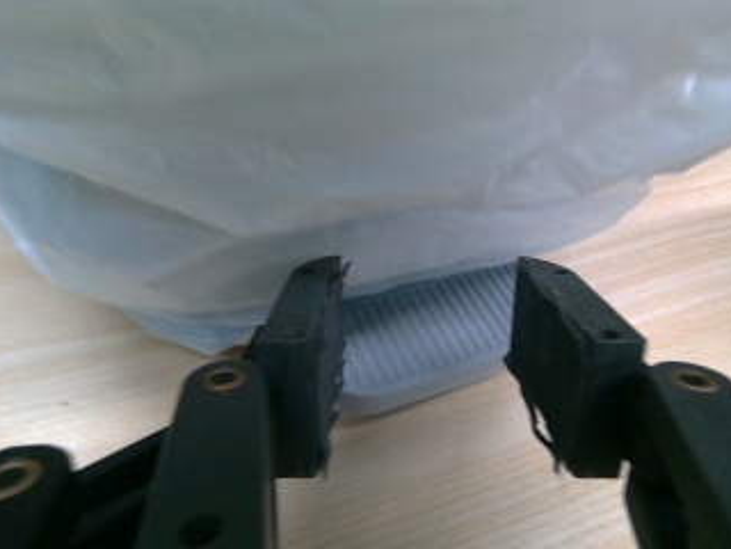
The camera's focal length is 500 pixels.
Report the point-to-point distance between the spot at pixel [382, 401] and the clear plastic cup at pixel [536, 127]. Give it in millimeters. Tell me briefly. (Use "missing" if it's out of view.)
missing
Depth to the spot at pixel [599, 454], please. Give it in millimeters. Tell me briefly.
From the viewpoint of this photo, the spot at pixel [599, 454] is 79 mm away.
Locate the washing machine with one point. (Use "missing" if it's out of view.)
missing
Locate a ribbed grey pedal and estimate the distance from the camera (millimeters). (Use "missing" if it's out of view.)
[435, 332], 158 mm
